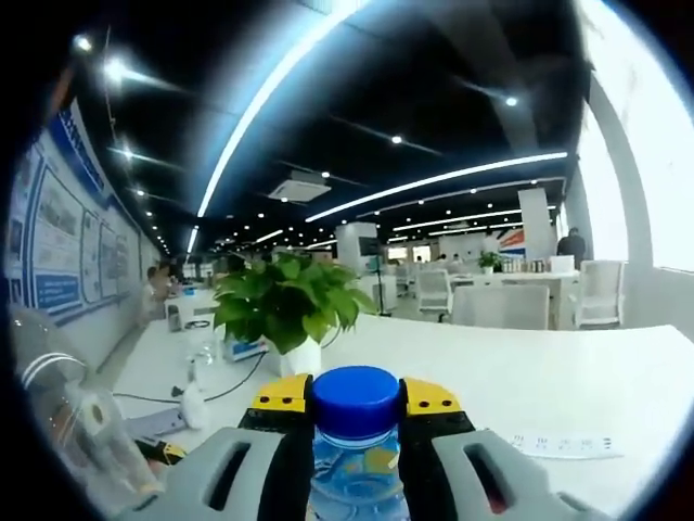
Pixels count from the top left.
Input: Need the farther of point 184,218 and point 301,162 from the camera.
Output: That would be point 184,218.
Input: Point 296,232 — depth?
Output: Depth: 495 cm.
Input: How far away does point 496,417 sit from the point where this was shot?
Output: Its depth is about 28 cm.
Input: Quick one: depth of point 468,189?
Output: Point 468,189 sits about 406 cm away.
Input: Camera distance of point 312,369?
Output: I'd estimate 55 cm.
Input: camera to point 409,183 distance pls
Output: 388 cm from the camera.
